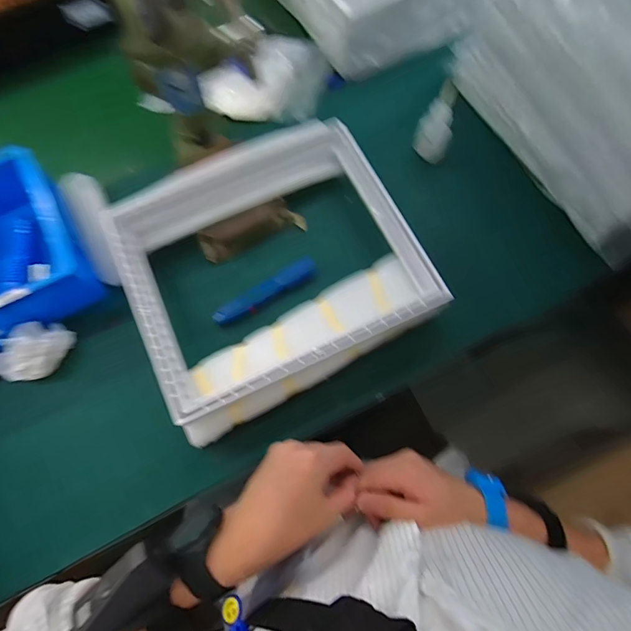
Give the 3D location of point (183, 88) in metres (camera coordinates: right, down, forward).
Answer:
(-0.119, -0.206, 0.347)

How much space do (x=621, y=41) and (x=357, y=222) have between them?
29.5 centimetres

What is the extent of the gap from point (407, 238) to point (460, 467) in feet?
1.311

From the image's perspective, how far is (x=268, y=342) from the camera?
0.439 metres

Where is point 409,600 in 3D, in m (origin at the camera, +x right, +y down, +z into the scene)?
(0.060, 0.183, 0.246)

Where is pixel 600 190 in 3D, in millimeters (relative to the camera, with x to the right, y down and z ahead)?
(321, -141, 431)

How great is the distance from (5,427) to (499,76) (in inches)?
29.20

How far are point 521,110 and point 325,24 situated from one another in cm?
29.1

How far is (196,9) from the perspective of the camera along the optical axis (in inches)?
14.13

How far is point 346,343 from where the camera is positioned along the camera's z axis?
417mm

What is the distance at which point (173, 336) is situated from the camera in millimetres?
439

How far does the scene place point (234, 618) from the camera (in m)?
0.285

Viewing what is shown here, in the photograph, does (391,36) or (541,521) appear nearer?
(541,521)

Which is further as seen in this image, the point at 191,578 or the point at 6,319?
the point at 6,319

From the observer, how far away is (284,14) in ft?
1.968

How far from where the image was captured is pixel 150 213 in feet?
1.560

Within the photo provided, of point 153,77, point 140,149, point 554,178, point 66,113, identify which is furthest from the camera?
point 140,149

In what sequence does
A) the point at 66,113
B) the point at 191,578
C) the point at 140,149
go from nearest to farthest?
the point at 191,578 < the point at 66,113 < the point at 140,149

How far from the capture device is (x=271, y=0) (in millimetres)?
595

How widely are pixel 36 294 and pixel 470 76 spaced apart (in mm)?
621

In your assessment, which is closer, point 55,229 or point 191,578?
point 191,578

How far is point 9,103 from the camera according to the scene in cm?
61.0

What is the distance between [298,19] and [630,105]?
1.564 ft
